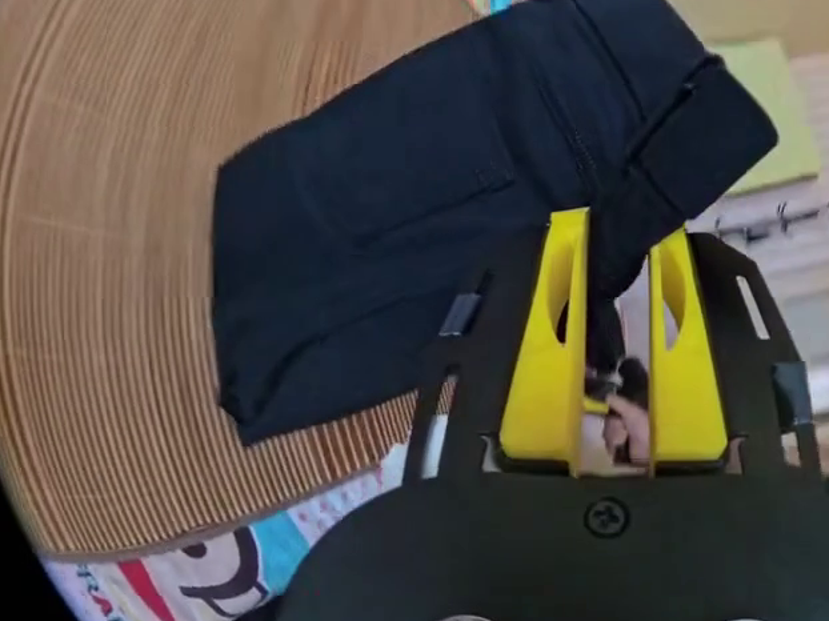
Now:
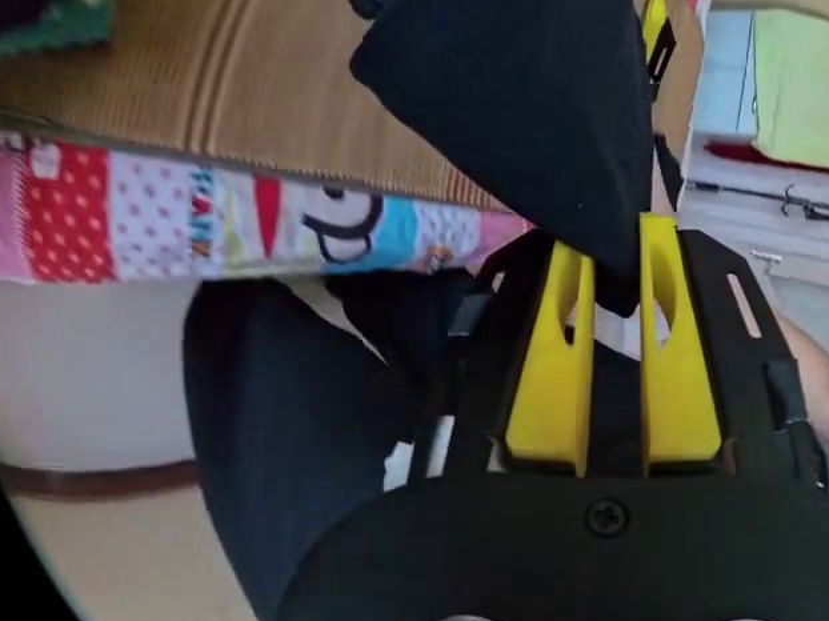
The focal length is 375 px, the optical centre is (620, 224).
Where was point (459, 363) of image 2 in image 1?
on the gripper
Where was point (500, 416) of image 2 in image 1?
on the gripper
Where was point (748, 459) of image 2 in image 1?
on the gripper
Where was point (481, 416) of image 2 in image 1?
on the gripper
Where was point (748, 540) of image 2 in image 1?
on the gripper
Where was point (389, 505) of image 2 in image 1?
on the gripper
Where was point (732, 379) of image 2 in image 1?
on the gripper
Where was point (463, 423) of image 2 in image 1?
on the gripper
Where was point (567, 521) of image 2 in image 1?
on the gripper
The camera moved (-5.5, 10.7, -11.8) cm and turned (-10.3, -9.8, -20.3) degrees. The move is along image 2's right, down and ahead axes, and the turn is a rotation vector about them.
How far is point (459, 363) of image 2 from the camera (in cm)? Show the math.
Same point in image 1: it moves with the camera, so can't triangulate
Estimated depth ≈ 7.3 cm
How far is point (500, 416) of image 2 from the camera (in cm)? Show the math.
Same point in image 1: it moves with the camera, so can't triangulate
Estimated depth ≈ 6.5 cm
